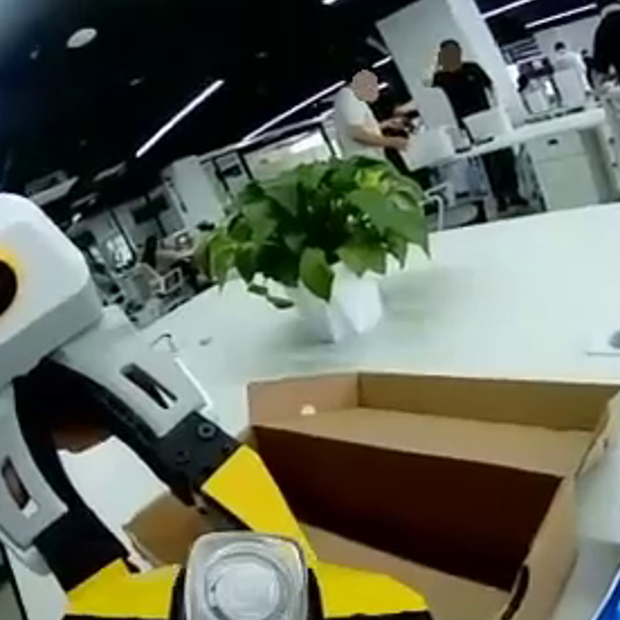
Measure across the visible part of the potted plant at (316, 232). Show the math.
Real size ~ 23.8 cm
Edge pixels: (247, 185), (379, 275)
Apparent size = sqrt((379 - 247)**2 + (275 - 185)**2) = 160 px
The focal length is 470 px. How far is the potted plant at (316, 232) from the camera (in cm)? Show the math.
Distance = focal length * real size / apparent size = 470 * 23.8 / 160 = 69.9 cm
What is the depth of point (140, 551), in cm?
34.1
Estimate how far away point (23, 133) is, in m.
3.706
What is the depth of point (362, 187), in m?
0.671
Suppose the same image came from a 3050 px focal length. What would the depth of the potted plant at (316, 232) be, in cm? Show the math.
Distance = focal length * real size / apparent size = 3050 * 23.8 / 160 = 453.7 cm
